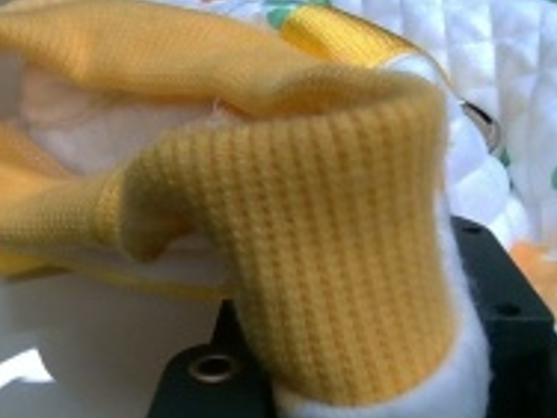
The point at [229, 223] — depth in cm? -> ~6.2 cm
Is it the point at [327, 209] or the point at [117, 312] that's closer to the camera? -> the point at [327, 209]
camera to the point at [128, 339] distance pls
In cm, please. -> ~20.5 cm
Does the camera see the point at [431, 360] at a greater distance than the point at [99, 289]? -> no
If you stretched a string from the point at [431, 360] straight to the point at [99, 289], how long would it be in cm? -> ~16.3 cm
